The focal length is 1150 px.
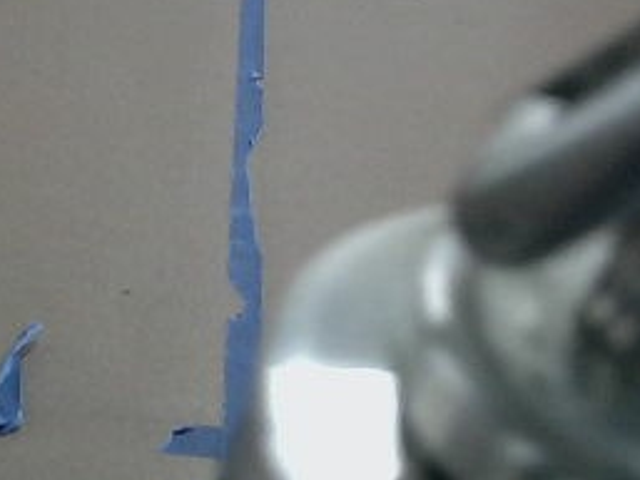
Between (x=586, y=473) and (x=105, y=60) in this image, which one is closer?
(x=586, y=473)

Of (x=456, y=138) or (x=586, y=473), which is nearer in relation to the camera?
(x=586, y=473)

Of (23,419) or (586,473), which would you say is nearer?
(586,473)

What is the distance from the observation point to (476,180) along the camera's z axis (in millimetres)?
138

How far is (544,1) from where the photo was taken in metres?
0.522

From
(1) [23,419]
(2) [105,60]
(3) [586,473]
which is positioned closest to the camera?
(3) [586,473]

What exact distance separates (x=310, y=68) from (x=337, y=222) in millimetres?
94

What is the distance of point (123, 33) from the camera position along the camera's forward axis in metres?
0.435

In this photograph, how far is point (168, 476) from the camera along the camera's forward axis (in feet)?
0.903

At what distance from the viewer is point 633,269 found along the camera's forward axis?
0.136 metres

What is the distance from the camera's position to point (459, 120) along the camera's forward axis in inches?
16.87

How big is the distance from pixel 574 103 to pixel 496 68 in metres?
0.339

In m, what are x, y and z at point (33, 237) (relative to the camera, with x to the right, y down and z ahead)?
(-0.084, -0.001, 0.334)

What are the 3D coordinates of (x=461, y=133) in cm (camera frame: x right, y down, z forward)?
(5.1, -3.9, 42.3)

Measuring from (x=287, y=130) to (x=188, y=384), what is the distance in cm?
13.0

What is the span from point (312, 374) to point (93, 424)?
15.6 centimetres

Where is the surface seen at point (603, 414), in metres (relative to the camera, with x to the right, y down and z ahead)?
(0.032, 0.020, 0.132)

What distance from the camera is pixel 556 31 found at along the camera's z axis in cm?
50.0

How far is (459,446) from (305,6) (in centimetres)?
36.7

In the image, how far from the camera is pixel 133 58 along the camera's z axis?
1.384 ft

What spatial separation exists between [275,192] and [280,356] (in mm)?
220

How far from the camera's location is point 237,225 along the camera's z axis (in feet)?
1.171

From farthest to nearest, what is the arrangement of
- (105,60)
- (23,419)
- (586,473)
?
(105,60), (23,419), (586,473)
